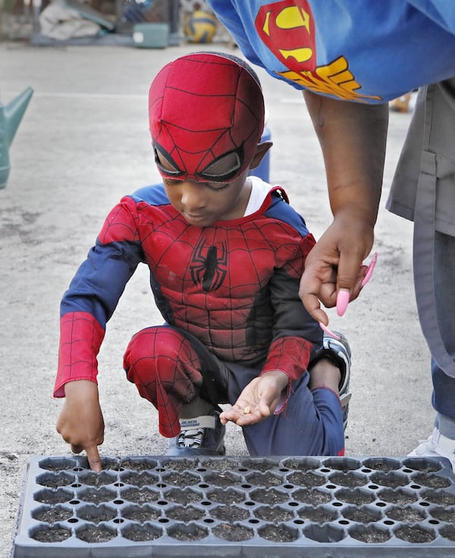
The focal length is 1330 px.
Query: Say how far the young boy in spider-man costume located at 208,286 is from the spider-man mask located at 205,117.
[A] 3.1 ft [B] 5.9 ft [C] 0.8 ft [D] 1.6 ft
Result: [C] 0.8 ft
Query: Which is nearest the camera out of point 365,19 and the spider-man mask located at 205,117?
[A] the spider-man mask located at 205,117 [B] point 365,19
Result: [B] point 365,19
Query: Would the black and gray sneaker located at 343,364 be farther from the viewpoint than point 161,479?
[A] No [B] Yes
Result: [B] Yes
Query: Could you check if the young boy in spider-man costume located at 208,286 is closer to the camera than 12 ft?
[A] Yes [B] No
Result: [A] Yes
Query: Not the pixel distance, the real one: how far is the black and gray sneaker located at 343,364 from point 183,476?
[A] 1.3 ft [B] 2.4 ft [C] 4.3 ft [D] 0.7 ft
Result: [A] 1.3 ft
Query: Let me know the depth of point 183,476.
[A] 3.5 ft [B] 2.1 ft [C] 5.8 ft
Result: [C] 5.8 ft
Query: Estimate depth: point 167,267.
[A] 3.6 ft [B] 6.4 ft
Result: [B] 6.4 ft
